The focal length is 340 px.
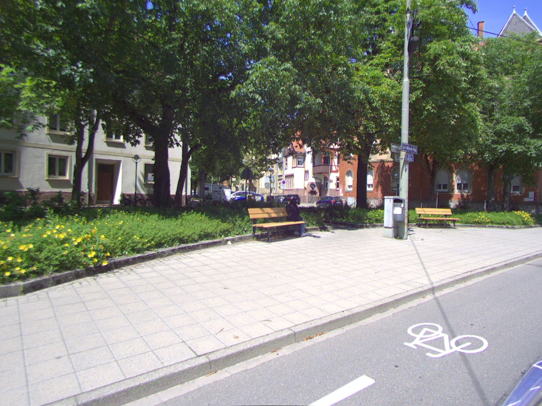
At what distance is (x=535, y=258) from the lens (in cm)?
891

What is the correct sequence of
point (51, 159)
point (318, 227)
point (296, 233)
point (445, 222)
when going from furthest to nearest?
point (51, 159) → point (445, 222) → point (318, 227) → point (296, 233)

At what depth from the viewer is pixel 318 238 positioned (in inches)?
378

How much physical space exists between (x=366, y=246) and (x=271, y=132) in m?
10.2

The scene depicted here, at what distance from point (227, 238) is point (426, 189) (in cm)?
3270

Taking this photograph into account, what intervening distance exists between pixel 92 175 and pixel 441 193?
33011 millimetres

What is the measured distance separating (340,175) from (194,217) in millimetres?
38085

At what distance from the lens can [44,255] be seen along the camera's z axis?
4648 millimetres

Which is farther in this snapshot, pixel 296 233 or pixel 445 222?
pixel 445 222

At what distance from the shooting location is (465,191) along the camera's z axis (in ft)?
115

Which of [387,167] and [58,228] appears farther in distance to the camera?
[387,167]

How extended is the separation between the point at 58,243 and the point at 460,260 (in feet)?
26.0

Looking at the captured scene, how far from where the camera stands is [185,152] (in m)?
29.5

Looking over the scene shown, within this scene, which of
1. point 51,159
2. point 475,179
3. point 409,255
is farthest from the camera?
point 475,179

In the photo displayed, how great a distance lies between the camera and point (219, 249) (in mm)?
7309

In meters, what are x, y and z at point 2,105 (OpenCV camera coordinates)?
(-12.70, -4.46, 15.95)

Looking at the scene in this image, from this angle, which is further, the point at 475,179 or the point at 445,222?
the point at 475,179

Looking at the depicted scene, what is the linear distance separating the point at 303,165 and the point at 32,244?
188 feet

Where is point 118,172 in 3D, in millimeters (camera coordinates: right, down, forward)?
(-12003, -2336, 26471)

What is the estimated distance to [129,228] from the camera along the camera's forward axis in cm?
654

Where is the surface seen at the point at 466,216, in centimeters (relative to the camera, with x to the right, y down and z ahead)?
(961, 61, 1641)

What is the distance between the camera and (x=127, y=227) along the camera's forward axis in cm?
644

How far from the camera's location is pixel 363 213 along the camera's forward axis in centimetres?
1458
